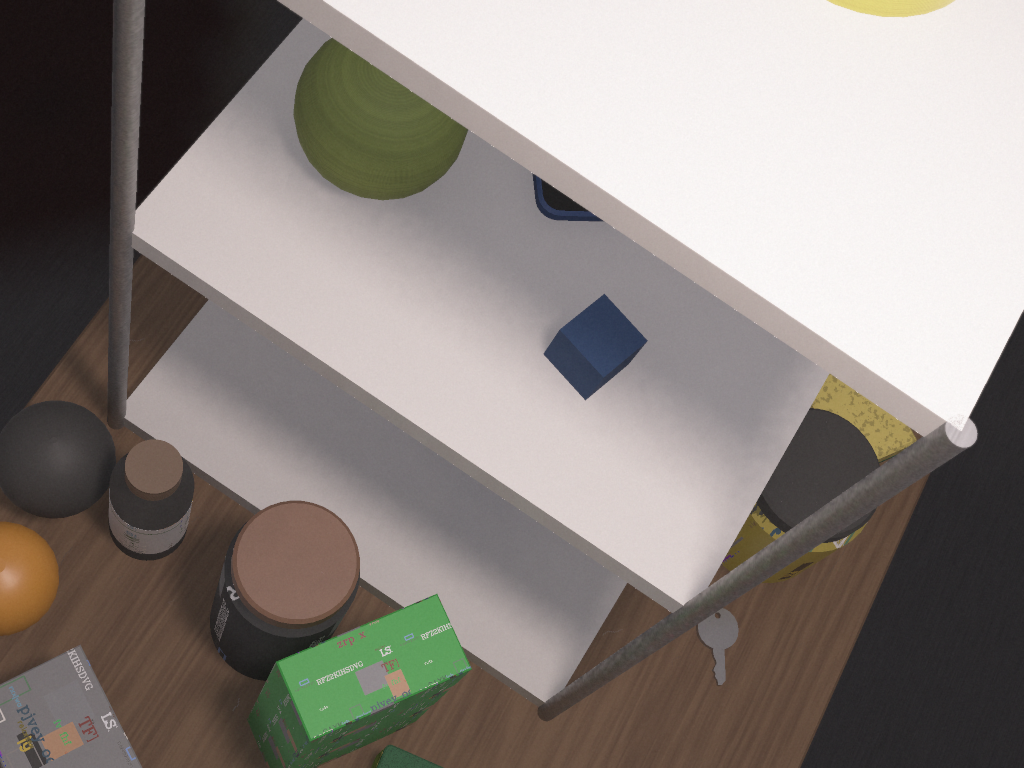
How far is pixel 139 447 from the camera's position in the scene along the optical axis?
83.9 cm

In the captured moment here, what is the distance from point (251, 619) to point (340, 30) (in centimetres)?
38.7

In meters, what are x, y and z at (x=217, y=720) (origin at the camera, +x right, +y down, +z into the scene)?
(-0.167, 0.191, 0.904)

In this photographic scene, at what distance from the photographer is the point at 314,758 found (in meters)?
0.844

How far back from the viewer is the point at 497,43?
504 millimetres

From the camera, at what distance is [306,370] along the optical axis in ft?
3.204

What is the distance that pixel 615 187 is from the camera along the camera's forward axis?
495 millimetres

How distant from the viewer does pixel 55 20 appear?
1.799 m

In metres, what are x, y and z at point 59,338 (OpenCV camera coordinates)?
(-0.473, -0.048, 1.666)

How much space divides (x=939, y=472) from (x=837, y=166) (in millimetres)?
1408

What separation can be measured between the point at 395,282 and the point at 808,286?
28.2 cm

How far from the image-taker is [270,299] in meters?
0.721

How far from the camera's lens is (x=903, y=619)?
178.0 cm

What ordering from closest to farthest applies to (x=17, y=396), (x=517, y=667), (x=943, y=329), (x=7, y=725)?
(x=943, y=329) < (x=7, y=725) < (x=517, y=667) < (x=17, y=396)

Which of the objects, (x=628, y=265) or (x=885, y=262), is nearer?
(x=885, y=262)

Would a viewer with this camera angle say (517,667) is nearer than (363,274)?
No
